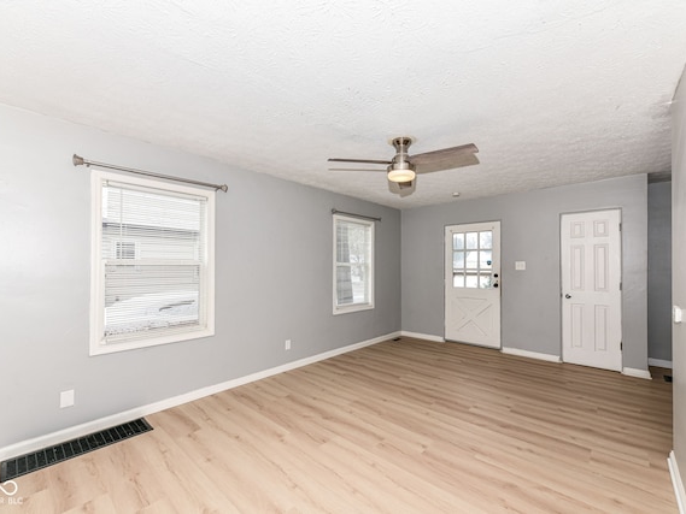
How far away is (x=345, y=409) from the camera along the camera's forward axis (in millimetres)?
3099

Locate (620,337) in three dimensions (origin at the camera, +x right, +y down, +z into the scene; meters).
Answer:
(3.52, 1.02, 4.04)

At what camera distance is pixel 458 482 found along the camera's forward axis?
2.05 m

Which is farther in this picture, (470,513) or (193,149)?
(193,149)

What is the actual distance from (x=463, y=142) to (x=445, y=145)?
156mm

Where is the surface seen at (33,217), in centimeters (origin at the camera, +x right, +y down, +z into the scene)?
(-228, -29, 250)

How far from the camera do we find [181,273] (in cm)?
332

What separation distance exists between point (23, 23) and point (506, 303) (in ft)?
18.3

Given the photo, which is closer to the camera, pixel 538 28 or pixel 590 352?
pixel 538 28

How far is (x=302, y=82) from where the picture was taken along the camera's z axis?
6.55ft

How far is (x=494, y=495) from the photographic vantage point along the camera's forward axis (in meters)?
1.92

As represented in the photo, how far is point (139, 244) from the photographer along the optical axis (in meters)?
3.02

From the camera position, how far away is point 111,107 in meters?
2.40

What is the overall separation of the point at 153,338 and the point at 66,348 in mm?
617

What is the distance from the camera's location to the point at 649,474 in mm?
2050

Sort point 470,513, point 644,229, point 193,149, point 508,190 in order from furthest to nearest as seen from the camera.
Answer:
point 508,190 → point 644,229 → point 193,149 → point 470,513

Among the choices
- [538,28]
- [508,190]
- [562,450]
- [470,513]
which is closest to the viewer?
[538,28]

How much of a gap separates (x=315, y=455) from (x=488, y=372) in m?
2.69

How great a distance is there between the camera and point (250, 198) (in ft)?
12.6

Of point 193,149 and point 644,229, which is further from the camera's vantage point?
point 644,229

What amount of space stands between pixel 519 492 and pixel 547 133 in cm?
266

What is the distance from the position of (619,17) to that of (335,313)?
4212 millimetres

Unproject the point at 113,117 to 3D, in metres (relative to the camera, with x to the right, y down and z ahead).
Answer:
(-1.74, -1.06, 2.55)
